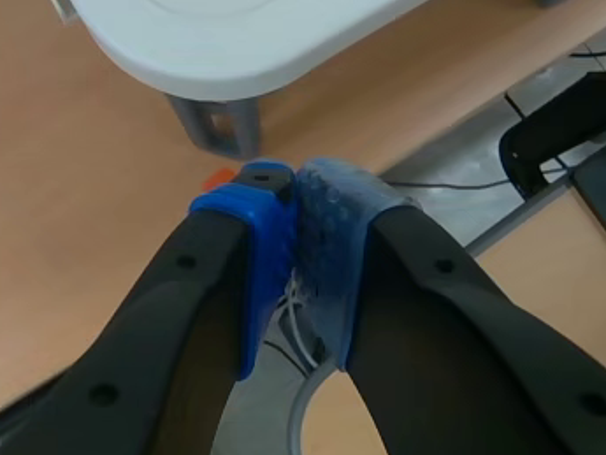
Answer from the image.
Of the surface at (457, 271) and the surface at (167, 223), nearest the camera position is the surface at (457, 271).
In this photo, of the surface at (482, 53) and the surface at (441, 180), the one closer to the camera is the surface at (482, 53).
From the look of it, the surface at (306, 115) is 0.46 metres from the camera.
Seen from the camera, the surface at (194, 273) lies at a depth of 0.09 metres.
The surface at (299, 88) and the surface at (167, 223) sit about 0.13 metres from each other.
